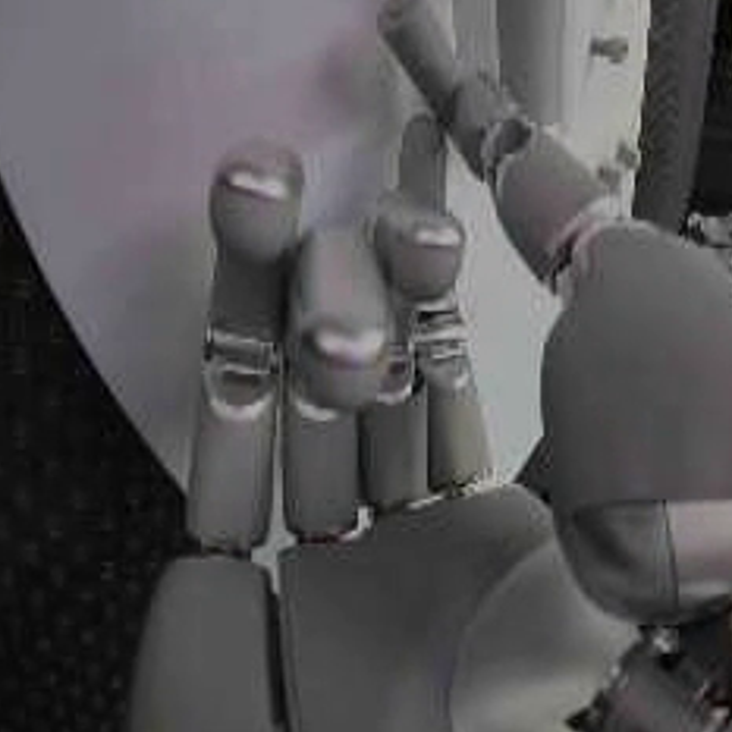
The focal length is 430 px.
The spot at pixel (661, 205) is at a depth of 16.5 in.
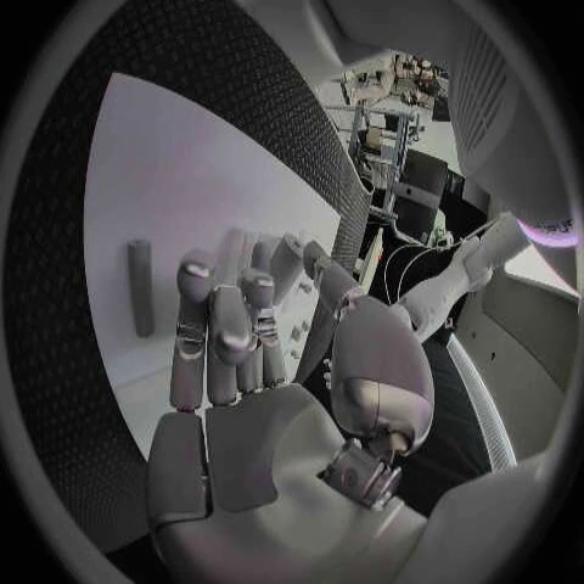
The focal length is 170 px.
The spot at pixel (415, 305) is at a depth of 14.0 in.
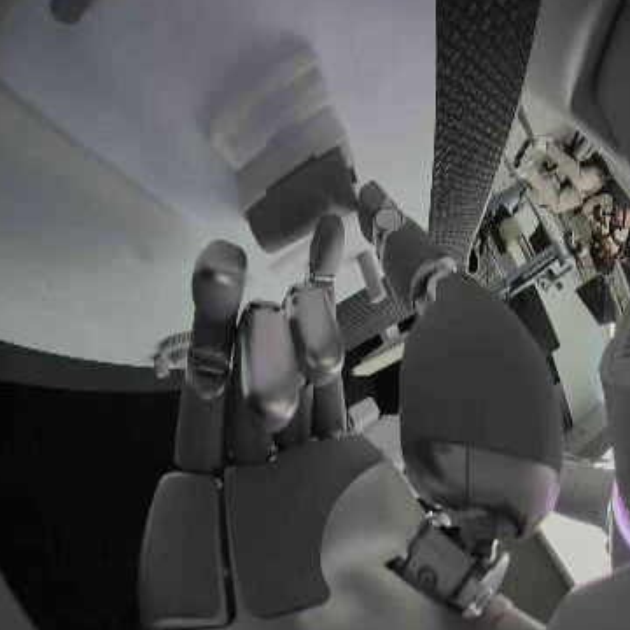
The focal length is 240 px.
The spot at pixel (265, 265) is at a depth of 8.1 in.
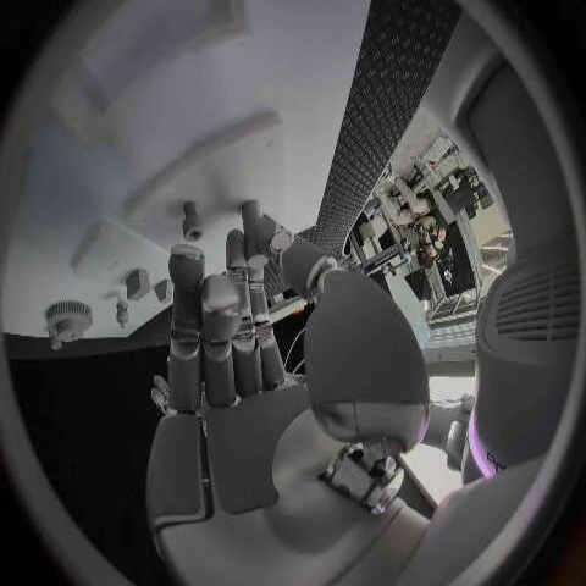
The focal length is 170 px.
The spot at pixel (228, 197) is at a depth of 4.5 in.
